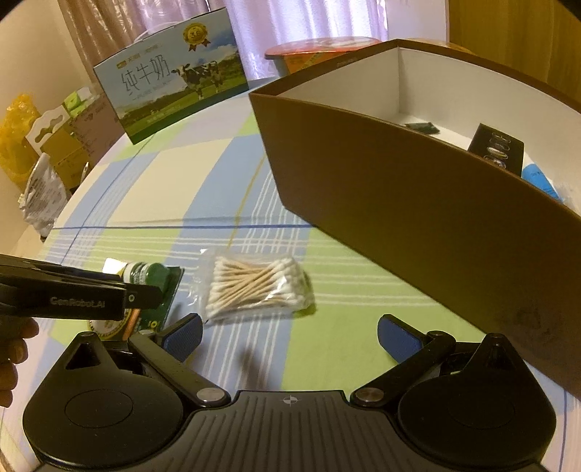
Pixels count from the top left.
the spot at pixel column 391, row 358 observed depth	16.1 cm
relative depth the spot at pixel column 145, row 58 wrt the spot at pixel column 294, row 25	-61.8 cm
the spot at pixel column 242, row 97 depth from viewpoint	48.2 cm
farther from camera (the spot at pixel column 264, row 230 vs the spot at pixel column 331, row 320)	The spot at pixel column 264, row 230
